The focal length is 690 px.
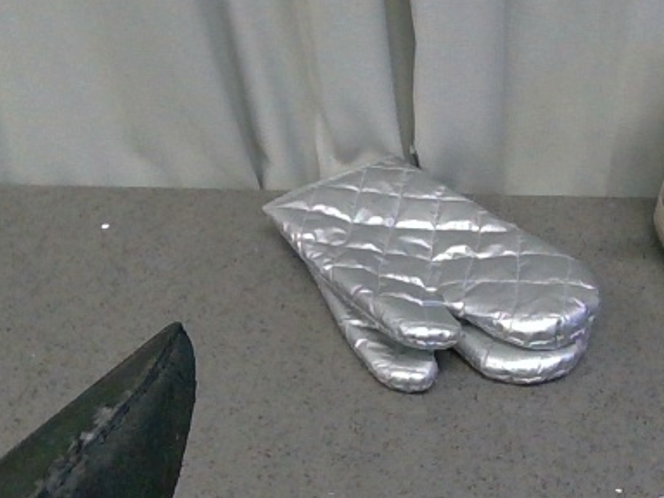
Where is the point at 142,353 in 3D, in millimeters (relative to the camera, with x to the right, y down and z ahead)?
(-24, 13, 92)

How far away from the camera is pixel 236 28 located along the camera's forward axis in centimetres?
60.8

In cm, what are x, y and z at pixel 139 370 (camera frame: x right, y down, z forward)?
(-2.3, 1.5, 8.9)

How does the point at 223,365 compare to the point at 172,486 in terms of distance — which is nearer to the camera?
the point at 172,486

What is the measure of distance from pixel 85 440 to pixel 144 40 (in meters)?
0.591

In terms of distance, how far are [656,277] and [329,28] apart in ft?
1.142

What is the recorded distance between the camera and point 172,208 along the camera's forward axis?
2.211 ft

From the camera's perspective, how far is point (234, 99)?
2.124 feet

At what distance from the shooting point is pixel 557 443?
0.427m

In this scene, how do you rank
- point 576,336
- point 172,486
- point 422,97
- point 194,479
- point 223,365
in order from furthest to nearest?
point 422,97, point 223,365, point 576,336, point 194,479, point 172,486

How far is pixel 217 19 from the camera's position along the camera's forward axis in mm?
605

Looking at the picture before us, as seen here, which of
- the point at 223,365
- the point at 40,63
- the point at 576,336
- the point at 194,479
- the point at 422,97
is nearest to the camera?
the point at 194,479

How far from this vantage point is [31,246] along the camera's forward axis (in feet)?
2.064

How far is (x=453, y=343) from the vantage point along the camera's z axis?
0.447 meters

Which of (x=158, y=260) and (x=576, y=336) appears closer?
(x=576, y=336)

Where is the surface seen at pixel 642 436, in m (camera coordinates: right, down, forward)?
(0.198, 0.121, 0.428)

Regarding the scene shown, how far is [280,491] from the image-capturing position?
1.352ft

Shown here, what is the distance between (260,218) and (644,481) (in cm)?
39.6

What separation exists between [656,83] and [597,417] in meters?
0.316

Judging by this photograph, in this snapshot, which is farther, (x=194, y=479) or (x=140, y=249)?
(x=140, y=249)

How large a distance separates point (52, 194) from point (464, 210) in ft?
1.318

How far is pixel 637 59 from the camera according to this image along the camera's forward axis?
57.3 cm

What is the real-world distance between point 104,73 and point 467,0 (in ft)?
1.094
